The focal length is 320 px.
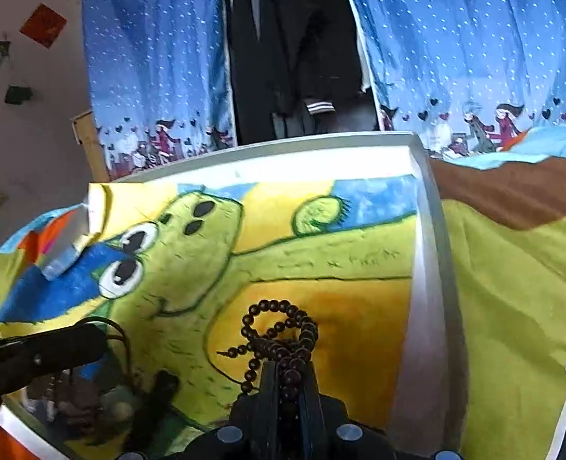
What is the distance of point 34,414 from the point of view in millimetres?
136

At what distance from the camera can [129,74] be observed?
0.966m

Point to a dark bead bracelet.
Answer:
[281,329]

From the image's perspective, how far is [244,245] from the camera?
22.7 centimetres

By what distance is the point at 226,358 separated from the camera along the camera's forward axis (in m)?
0.166

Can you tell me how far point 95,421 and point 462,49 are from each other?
0.962 m

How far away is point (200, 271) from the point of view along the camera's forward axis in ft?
0.732

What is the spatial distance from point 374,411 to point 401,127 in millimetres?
793

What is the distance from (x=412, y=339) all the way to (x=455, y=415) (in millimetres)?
54

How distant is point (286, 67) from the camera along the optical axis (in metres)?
0.827

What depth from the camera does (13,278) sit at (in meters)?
0.378

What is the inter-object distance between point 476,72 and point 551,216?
0.664m

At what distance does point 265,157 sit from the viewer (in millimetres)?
269

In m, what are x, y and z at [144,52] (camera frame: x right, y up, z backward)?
(-0.458, 0.628, -0.901)

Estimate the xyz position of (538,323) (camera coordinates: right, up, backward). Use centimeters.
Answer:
(15.1, -4.7, -13.8)

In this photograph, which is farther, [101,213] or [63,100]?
[63,100]

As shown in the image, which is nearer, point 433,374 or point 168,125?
point 433,374

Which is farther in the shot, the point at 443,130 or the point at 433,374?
the point at 443,130
